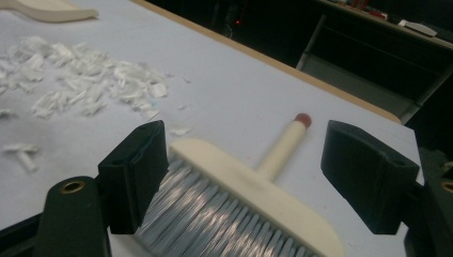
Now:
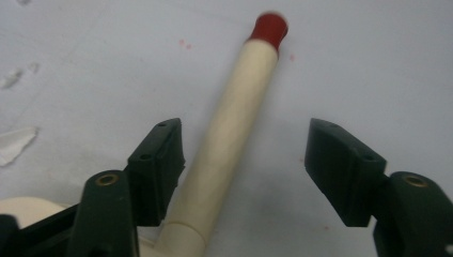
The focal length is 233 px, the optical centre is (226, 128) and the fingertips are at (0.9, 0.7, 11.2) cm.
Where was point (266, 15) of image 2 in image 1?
[302, 114]
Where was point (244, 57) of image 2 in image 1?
[291, 126]
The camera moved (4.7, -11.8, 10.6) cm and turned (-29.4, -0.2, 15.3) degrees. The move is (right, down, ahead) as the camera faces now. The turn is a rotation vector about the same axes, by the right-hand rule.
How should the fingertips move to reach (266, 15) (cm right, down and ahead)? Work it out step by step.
Match in image 1: (302, 114)
Lens distortion: small
With the camera's turn undone = (302, 114) rotated by (29.4, 0.2, -15.3) degrees = (293, -48)
Disparity in y = -48 - 15 = -63 px
Pixels from centre = -48 - 128 = -176 px
Depth = (focal length · move down - pixels from centre · move ahead) / disparity = (233 · (-11.8) - (-176) · 10.6) / (-63) = (-2749.4 - (-1865.6)) / (-63) = -883.8 / (-63) = 14.0 cm
Right of the camera = (x - centre x) · depth / focal length = (266 - 226) · 14.0 / 233 = 2.4 cm
Down from the camera = (y - centre y) · depth / focal length = (15 - 128) · 14.0 / 233 = -6.8 cm
Offset = (right, down, depth) - fingertips = (2.4, -6.8, 14.0) - (0.9, 0.7, 11.2) = (1.5, -7.5, 2.8) cm
Between the fingers? no
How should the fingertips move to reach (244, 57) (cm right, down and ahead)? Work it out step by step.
Match in image 1: (291, 126)
Lens distortion: small
With the camera's turn undone = (291, 126) rotated by (29.4, 0.2, -15.3) degrees = (282, -27)
Disparity in y = -27 - 57 = -84 px
Pixels from centre = -27 - 128 = -155 px
Depth = (focal length · move down - pixels from centre · move ahead) / disparity = (233 · (-11.8) - (-155) · 10.6) / (-84) = (-2749.4 - (-1643)) / (-84) = -1106.4 / (-84) = 13.2 cm
Right of the camera = (x - centre x) · depth / focal length = (244 - 226) · 13.2 / 233 = 1.0 cm
Down from the camera = (y - centre y) · depth / focal length = (57 - 128) · 13.2 / 233 = -4.0 cm
Offset = (right, down, depth) - fingertips = (1.0, -4.0, 13.2) - (0.9, 0.7, 11.2) = (0.1, -4.7, 2.0) cm
Between the fingers? no
